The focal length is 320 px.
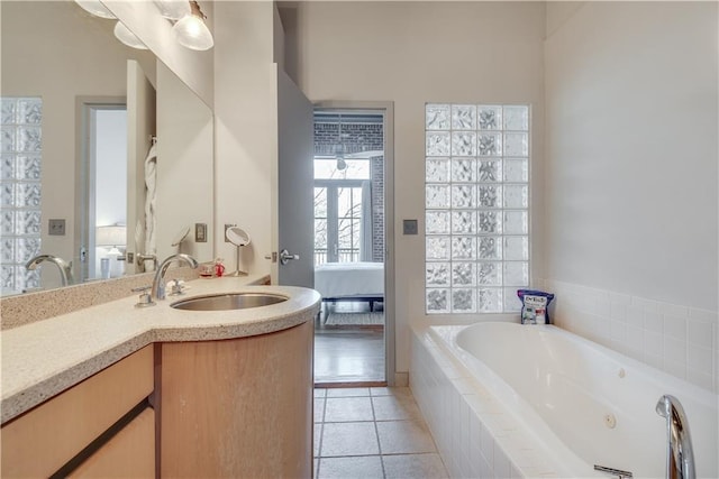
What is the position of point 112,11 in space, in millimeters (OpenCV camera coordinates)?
(-892, -825, 1147)

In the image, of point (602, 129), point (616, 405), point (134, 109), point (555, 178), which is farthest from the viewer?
point (555, 178)

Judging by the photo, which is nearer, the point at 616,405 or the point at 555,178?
the point at 616,405

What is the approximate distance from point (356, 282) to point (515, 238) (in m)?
2.23

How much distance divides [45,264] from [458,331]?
1.97 meters

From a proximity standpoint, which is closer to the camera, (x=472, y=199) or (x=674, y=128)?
(x=674, y=128)

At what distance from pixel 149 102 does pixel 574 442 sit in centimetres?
247

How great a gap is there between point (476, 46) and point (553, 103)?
0.68 m

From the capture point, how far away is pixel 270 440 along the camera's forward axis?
2.91 ft

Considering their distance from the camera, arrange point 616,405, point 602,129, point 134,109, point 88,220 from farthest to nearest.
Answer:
point 602,129 > point 616,405 > point 134,109 > point 88,220

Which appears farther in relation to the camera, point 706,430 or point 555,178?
point 555,178

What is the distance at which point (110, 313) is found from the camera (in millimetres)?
924

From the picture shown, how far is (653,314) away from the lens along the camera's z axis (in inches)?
59.4

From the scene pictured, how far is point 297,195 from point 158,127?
775 mm

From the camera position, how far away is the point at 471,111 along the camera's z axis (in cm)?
236

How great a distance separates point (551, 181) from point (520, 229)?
0.39 m

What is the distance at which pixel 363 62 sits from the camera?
7.42 feet

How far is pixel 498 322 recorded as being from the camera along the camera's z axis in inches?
87.0

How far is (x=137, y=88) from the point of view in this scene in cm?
127

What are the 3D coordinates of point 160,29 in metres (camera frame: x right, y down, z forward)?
(-0.91, -0.96, 1.45)

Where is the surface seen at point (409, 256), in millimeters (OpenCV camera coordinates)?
(362, 122, 2299)

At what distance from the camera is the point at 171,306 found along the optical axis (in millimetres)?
1063

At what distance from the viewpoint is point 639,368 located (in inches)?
57.2
